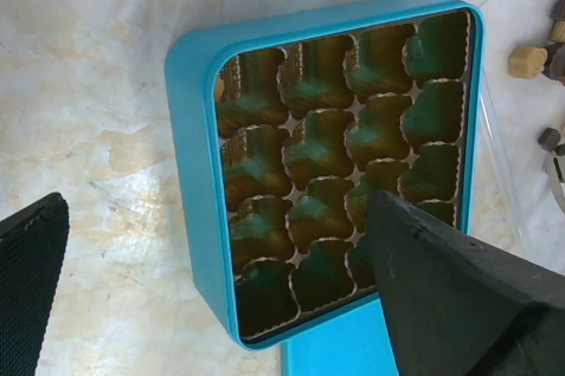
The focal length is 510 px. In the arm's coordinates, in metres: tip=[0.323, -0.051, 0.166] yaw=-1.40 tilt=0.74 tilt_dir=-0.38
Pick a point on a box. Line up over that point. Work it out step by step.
Box: pixel (216, 208)
Where the gripper would land: (99, 109)
Gap right in the picture ≈ 0.046 m
Gap up in the picture ≈ -0.046 m
Picture right, in the arm's axes = (cos(yaw), sin(yaw)) = (cos(-1.40), sin(-1.40)) = (0.170, -0.985)
Picture up, in the arm's axes = (-sin(yaw), cos(yaw)) = (0.985, 0.170)
Move = gap right · picture right + gap up · picture up = 0.046 · (0.170, -0.985) + (-0.046) · (0.985, 0.170) = (-0.037, -0.053) m
New position = tip + move = (0.323, -0.051) + (-0.037, -0.053) = (0.286, -0.104) m
Distance to move = √((-0.037)² + (-0.053)²) = 0.065 m
Lined up before the move (within 0.02 m)? 0.065 ≥ 0.02, so no
